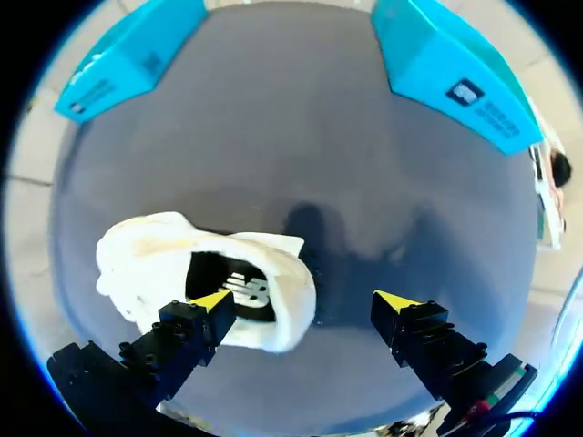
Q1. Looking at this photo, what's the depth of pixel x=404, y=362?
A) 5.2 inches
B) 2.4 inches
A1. B

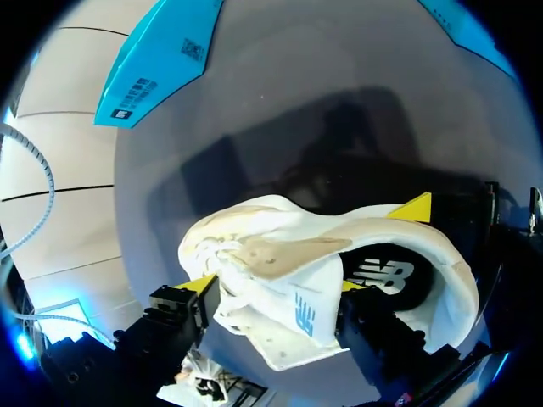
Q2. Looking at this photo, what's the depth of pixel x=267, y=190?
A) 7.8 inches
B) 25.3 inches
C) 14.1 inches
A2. A

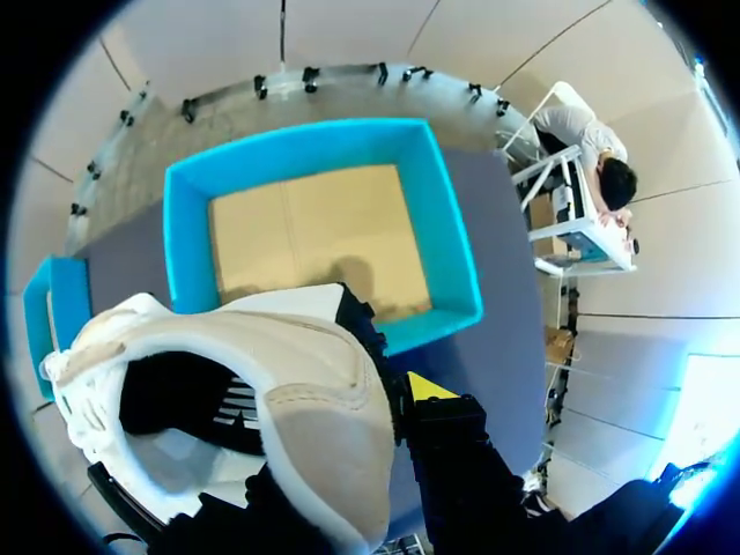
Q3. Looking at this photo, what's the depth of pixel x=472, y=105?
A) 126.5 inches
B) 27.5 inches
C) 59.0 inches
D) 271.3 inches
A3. C

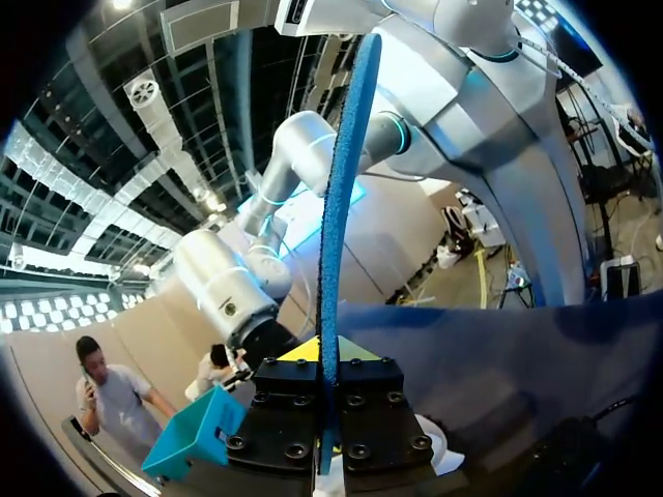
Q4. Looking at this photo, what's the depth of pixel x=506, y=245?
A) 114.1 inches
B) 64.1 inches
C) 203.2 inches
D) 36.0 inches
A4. B

